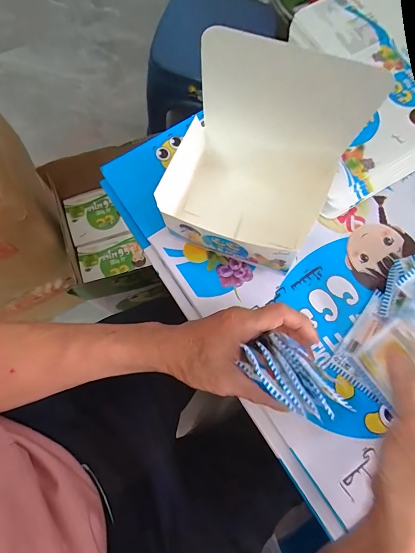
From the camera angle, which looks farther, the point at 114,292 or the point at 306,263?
the point at 114,292

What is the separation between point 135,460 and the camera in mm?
434

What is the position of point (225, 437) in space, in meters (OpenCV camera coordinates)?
(0.024, 0.221, 0.456)

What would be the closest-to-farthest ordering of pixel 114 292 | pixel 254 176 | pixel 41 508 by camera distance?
pixel 41 508, pixel 254 176, pixel 114 292

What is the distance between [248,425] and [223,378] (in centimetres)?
20.1

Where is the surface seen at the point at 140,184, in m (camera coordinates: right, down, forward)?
(-0.086, -0.119, 0.432)

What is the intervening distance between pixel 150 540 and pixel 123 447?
4.25 inches

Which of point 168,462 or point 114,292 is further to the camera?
point 114,292

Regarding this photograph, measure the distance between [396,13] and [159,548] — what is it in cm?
73.6

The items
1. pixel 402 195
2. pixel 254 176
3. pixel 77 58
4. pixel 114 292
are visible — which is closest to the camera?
pixel 254 176

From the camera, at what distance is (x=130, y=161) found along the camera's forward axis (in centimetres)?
41.3

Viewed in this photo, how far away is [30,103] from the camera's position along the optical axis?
1.324 metres

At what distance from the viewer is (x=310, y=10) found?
439 mm

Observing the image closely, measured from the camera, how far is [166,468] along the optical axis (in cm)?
43.8

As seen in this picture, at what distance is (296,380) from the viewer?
0.262 m

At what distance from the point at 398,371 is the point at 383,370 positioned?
1.6cm

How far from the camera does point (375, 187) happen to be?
386 millimetres

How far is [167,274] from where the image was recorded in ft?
1.302

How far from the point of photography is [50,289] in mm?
785

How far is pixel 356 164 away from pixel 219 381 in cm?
28.7

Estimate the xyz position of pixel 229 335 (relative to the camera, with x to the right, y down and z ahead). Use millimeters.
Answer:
(20, 53, 295)

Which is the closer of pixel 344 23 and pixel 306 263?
pixel 306 263

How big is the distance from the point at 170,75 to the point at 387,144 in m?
0.564
